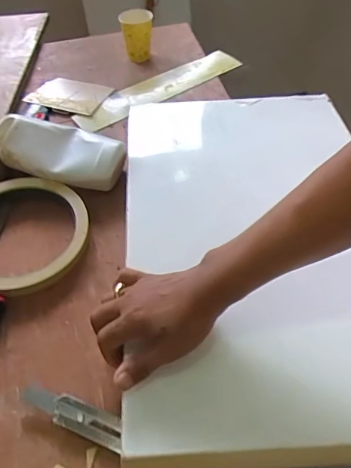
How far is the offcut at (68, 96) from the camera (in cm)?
86.0
